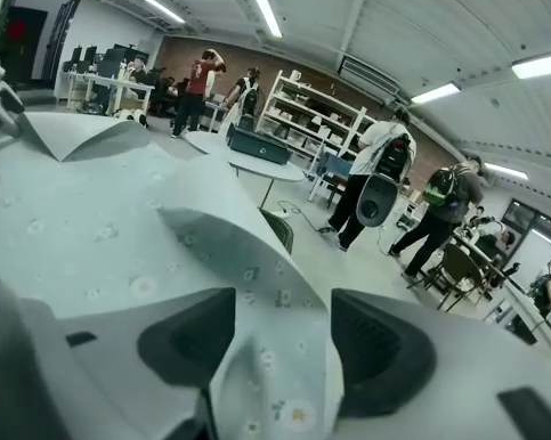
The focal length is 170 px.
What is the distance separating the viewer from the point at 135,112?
1687 mm

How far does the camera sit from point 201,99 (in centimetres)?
231.9

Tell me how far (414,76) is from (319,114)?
203.3 centimetres

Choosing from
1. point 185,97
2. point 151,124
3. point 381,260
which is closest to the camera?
point 381,260

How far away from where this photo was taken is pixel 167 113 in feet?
12.574

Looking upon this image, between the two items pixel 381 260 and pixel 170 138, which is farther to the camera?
pixel 170 138

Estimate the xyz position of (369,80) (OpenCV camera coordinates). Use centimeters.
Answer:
(191.2, -283.8, 257.1)

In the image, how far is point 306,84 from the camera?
9.780 feet

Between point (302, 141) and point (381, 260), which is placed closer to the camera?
point (381, 260)

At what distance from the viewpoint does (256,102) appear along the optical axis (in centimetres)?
233.3

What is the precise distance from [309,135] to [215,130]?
2.592m

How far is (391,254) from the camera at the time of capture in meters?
2.052

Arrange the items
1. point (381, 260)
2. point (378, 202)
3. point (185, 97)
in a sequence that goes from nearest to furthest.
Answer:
point (378, 202)
point (381, 260)
point (185, 97)

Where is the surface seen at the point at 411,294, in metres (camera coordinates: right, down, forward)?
(1.360, 0.789, 1.402)

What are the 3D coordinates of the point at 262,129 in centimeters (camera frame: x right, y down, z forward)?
(-29.2, -201.6, 350.7)

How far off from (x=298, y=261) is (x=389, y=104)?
4.237 meters

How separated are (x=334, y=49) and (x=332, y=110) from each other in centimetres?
131.1

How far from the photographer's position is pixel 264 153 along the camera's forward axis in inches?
23.91

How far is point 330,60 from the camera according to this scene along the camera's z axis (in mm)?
2894

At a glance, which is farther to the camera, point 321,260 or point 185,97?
point 185,97

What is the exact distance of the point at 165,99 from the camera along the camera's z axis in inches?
134.44

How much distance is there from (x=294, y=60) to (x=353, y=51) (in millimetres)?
1505

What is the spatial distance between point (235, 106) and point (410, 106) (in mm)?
3746
